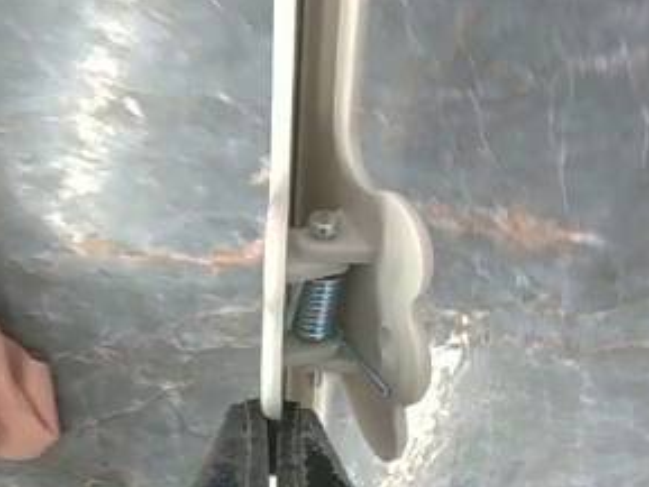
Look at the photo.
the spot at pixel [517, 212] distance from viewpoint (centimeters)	28.5
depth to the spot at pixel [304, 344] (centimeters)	14.2
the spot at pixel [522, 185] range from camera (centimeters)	28.3
